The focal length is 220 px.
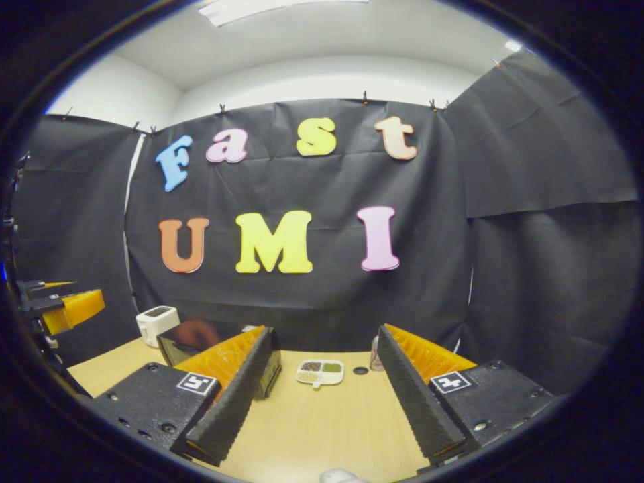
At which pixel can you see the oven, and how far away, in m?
(184, 339), 0.473 m

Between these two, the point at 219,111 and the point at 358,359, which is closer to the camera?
the point at 358,359

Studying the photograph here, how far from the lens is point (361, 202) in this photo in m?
0.89

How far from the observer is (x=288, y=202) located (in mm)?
919

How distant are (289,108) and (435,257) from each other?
1.14 meters

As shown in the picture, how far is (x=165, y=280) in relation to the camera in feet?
2.60

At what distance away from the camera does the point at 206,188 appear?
931mm

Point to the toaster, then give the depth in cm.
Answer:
(157,323), 62.8 cm

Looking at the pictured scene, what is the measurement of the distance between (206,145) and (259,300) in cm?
98.5

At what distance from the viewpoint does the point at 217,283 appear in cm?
87.2

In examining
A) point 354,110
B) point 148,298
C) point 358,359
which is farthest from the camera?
point 354,110

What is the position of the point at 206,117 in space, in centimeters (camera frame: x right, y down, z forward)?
(-70.0, -86.5, 95.2)

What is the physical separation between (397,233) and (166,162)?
1.24 meters

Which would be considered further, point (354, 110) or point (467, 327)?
point (354, 110)

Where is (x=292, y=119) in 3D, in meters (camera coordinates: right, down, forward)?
(-0.154, -0.737, 0.961)

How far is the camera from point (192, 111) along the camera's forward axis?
0.96 metres

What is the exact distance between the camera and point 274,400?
44.5 cm

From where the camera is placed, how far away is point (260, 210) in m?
0.92

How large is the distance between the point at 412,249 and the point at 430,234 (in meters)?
0.11
